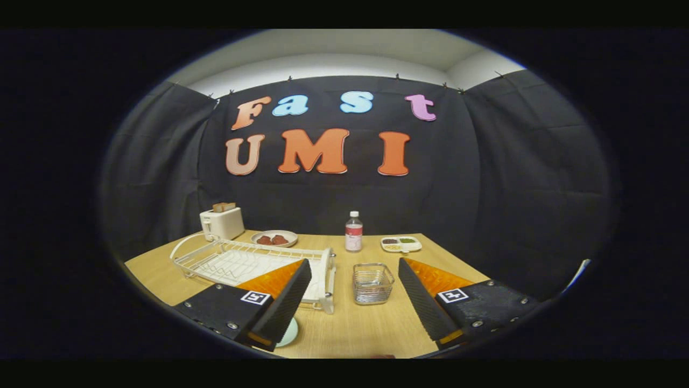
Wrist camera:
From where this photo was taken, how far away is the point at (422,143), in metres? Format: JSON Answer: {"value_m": 0.755}
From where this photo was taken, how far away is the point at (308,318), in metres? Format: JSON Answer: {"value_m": 0.254}
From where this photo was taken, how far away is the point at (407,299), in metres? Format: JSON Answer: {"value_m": 0.313}
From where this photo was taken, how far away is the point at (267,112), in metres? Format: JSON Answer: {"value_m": 0.775}
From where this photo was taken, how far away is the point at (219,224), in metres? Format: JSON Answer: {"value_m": 0.563}
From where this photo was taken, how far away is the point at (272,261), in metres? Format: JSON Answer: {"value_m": 0.493}
